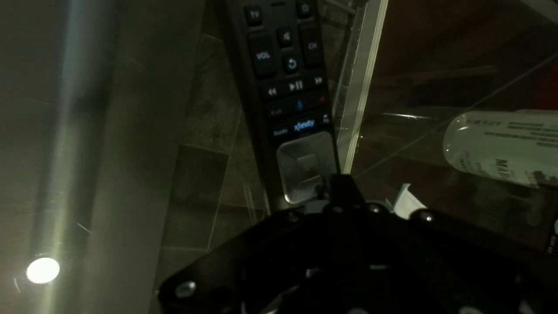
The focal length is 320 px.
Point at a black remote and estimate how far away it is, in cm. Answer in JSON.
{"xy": [270, 27], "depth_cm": 14.9}
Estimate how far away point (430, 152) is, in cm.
27.6
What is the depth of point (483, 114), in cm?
23.3
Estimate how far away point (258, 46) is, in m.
0.147
